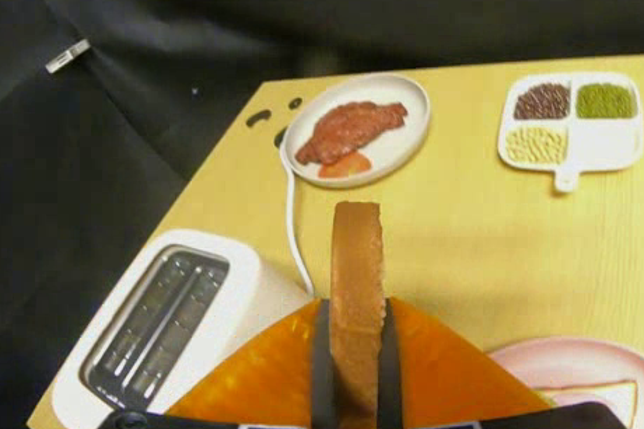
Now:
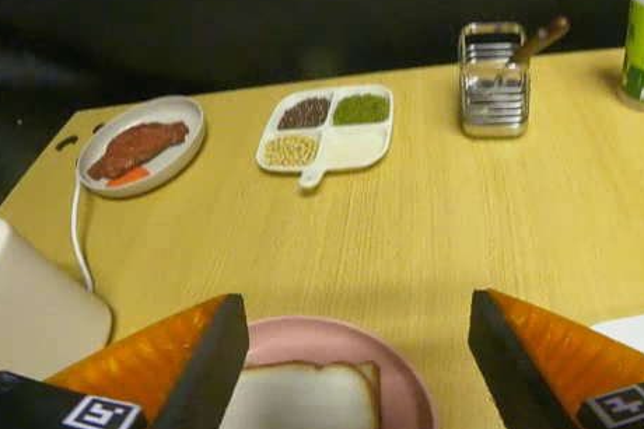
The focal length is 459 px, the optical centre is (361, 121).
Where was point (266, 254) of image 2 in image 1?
[519, 263]
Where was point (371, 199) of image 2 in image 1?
[626, 205]
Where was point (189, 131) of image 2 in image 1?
[409, 114]
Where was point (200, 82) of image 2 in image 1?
[411, 57]
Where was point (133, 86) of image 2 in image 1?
[330, 58]
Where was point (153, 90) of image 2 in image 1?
[356, 64]
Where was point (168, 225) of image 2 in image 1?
[403, 222]
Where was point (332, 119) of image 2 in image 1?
[575, 111]
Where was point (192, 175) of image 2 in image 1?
[420, 167]
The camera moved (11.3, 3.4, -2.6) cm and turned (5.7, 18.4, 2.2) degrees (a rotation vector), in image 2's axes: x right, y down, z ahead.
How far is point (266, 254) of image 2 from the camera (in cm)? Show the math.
In image 1: (519, 263)
Lens distortion: too large to triangulate
Depth ≈ 39.7 cm
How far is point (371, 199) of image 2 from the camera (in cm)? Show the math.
In image 1: (626, 205)
Lens distortion: too large to triangulate
Depth ≈ 43.4 cm
